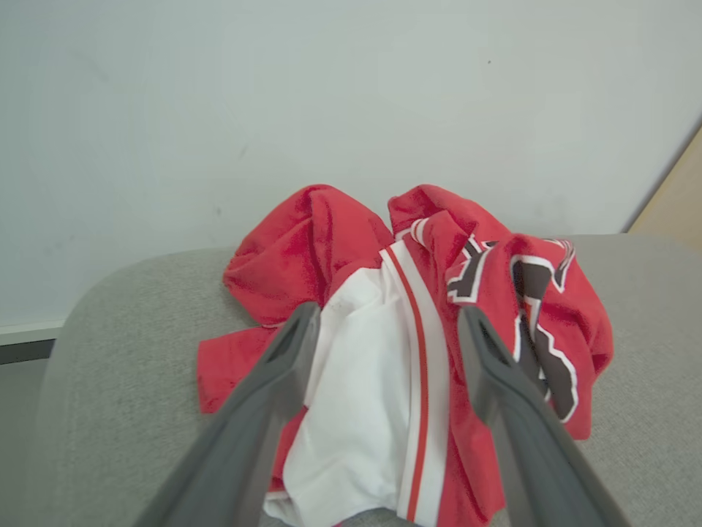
Operator: Let me know the depth of the light-grey seat at (693, 380). Use inches. Digits only.
Robot: 10.4
Operator: how far away is the point at (182, 68) from the camera in this shot
Use inches. Digits only.
Robot: 17.4
Operator: Find the clothing and give the pixel.
Robot: (306, 248)
Operator: Is it the case that the point at (605, 203) is closer to the camera than the point at (324, 440)?
Robot: no
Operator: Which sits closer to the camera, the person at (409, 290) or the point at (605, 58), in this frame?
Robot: not in view
